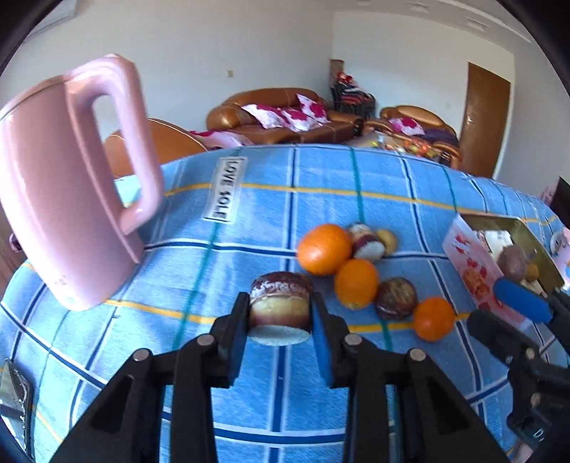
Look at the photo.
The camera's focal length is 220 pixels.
[request] Camera distance of the cake at (279, 307)?
[reply] 9.9 cm
[request] Less than 42 cm between the lens and the spot at (268, 161)?
[reply] yes
[request] The spot at (348, 74) is how far from the camera?
[reply] 308.7 cm
[request] Can you tell how far the spot at (117, 278) is from the camera?
[reply] 17.4 cm
[request] Compute the norm of the vector from the cake at (279, 307) to the spot at (333, 94).
[reply] 415.1 cm
[request] Which is the more distant of the spot at (333, 94) and the spot at (384, 191)?
[reply] the spot at (333, 94)
